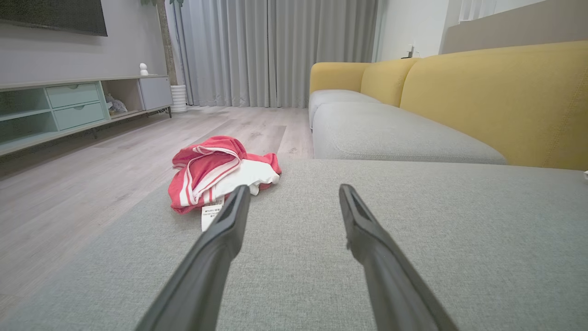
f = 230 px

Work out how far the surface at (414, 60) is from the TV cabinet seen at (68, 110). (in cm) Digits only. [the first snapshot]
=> 250
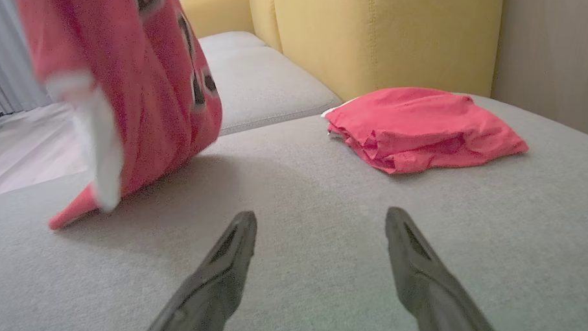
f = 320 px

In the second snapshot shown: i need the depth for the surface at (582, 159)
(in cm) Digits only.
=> 29
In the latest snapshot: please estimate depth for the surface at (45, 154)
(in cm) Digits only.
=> 197
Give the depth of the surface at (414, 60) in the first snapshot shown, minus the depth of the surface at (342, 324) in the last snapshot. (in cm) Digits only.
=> 135
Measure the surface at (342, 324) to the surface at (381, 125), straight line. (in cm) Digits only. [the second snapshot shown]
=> 21
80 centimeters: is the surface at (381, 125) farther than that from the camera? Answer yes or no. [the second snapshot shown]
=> no
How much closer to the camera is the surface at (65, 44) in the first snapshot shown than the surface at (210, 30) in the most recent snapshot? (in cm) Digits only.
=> 98
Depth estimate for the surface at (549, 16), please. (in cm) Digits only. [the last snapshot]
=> 57
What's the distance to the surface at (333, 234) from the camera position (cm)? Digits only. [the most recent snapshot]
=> 25
